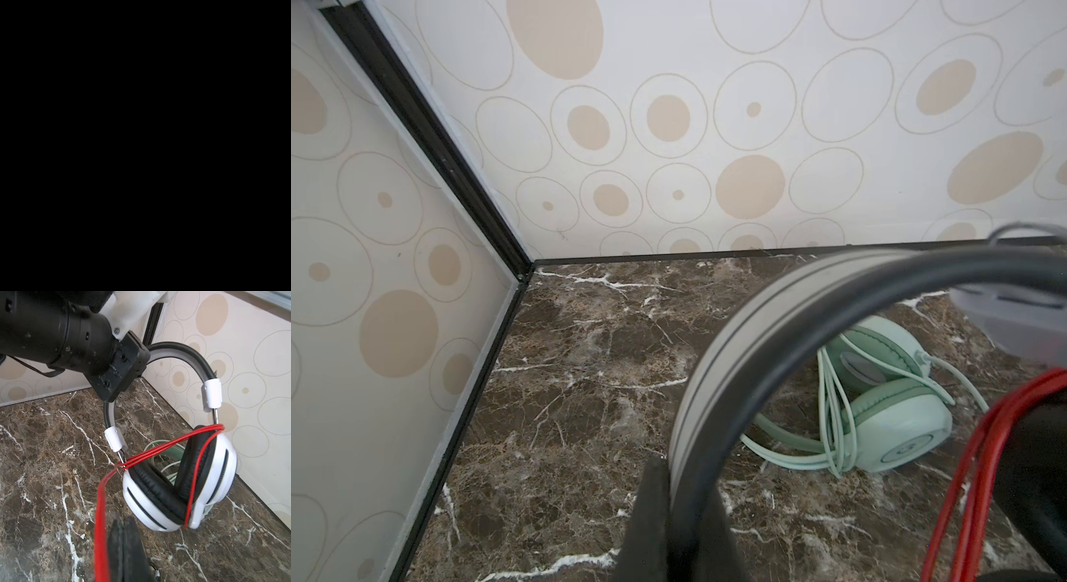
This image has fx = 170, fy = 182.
L/R offset to the white-and-black headphones seen at (219,480) from the tips?
[A] left 10.5 centimetres
[B] right 10.5 centimetres
Answer: B
Distance the end effector must still advance to come level with the white-and-black headphones seen at (219,480)?
[A] 2.0 centimetres
[B] 7.6 centimetres
[C] 3.9 centimetres
Answer: B
